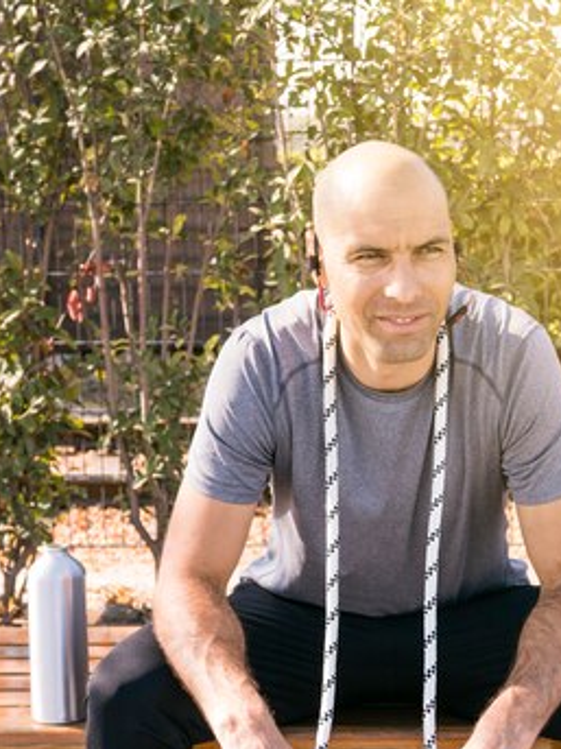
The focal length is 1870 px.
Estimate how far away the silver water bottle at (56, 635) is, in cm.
334.6
